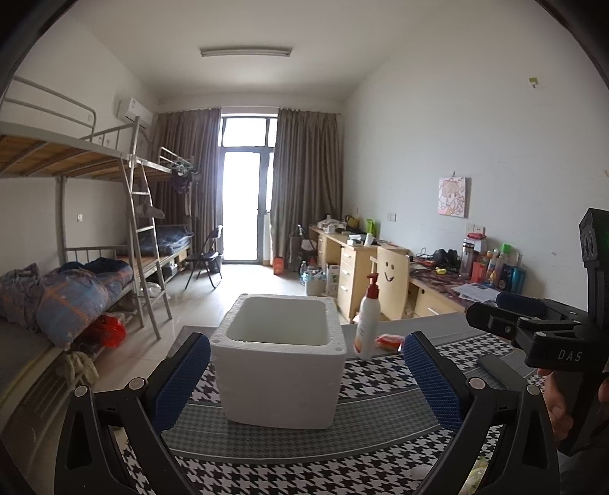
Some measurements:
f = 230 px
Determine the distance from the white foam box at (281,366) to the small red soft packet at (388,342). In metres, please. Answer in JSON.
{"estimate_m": 0.36}
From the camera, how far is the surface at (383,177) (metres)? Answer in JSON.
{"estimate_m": 2.52}
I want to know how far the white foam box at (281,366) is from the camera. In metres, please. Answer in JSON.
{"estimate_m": 0.27}
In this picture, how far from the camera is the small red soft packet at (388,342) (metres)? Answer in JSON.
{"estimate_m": 0.54}
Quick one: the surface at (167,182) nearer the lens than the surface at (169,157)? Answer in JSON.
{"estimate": false}
